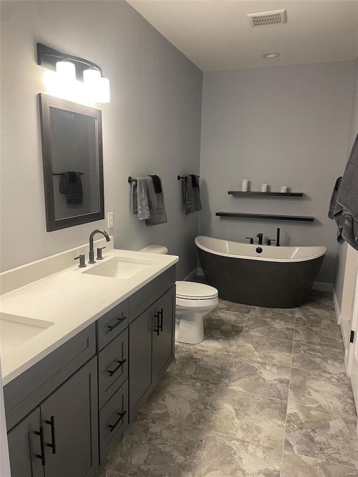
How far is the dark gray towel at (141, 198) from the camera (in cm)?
303.9
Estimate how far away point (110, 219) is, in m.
2.781
